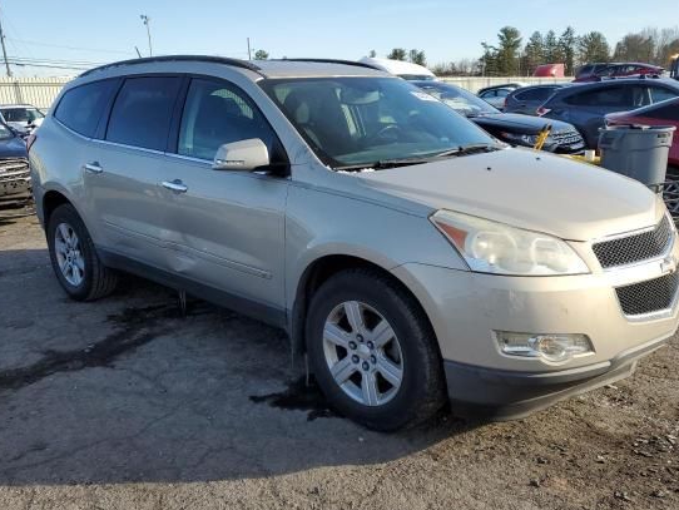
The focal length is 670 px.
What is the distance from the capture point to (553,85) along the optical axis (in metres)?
16.3

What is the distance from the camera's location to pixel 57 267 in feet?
19.3

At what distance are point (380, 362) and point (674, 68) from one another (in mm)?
28084

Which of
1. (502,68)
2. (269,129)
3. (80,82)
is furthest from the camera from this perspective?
(502,68)

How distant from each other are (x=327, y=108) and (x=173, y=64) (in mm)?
1312

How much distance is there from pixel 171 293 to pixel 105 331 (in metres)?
0.91

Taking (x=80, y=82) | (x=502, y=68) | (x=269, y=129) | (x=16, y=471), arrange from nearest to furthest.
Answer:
(x=16, y=471), (x=269, y=129), (x=80, y=82), (x=502, y=68)

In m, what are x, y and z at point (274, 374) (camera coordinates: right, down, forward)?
(-0.39, 0.72, 4.09)

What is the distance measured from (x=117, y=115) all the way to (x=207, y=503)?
3180 mm

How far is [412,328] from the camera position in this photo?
118 inches

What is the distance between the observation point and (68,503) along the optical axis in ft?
9.44

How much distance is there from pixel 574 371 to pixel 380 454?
3.20ft

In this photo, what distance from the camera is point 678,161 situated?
25.2 ft

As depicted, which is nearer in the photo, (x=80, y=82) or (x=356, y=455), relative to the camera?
(x=356, y=455)

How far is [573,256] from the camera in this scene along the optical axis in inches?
112

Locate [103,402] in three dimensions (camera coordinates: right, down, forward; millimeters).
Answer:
(-1335, 836, 3780)

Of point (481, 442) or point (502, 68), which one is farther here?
point (502, 68)

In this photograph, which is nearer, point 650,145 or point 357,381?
point 357,381

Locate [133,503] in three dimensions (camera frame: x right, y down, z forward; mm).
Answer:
(-882, 1061, 2862)

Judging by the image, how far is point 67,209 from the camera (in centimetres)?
560

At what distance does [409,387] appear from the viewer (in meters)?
3.09

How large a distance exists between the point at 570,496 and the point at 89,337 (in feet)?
11.2

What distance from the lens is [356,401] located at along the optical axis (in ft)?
11.1
